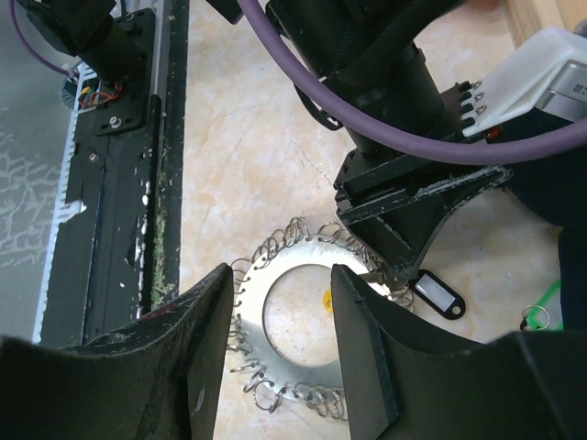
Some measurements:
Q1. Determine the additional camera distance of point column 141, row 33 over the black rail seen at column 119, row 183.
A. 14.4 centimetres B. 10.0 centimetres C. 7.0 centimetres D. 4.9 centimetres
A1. C. 7.0 centimetres

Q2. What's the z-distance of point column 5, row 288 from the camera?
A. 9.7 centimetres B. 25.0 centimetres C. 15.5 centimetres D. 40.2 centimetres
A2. D. 40.2 centimetres

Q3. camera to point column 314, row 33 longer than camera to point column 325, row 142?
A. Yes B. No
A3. B. No

